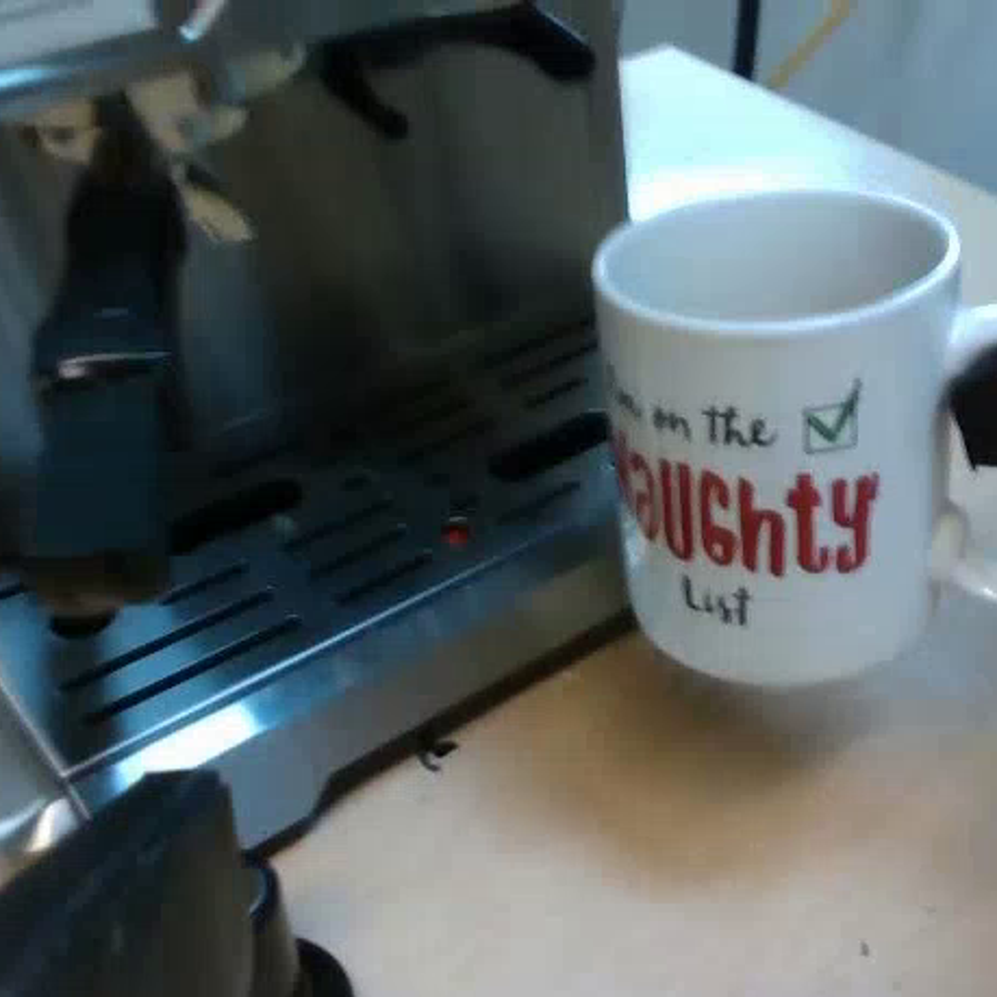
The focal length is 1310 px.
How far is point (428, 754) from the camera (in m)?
0.426
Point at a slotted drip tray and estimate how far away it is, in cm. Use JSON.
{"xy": [359, 585], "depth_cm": 40.2}
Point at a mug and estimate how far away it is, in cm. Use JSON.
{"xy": [789, 331], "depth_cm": 25.8}
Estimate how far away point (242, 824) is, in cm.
37.2
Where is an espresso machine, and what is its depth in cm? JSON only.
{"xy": [255, 476], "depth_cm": 44.1}
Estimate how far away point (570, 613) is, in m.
0.430
